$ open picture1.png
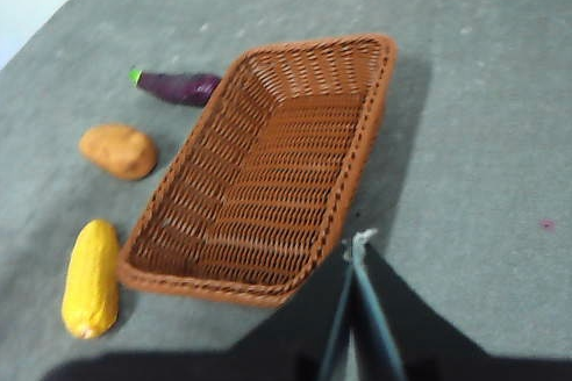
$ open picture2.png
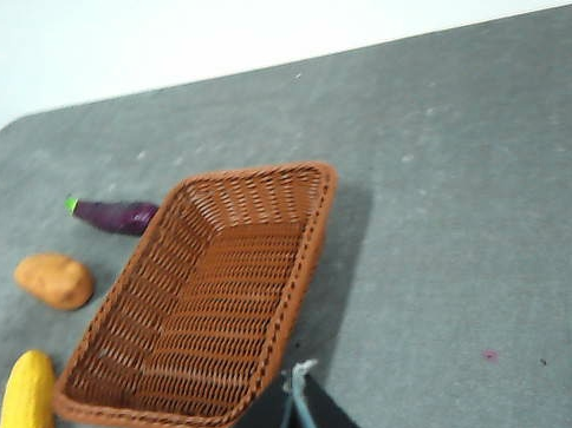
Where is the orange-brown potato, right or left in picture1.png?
left
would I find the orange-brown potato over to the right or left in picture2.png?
left
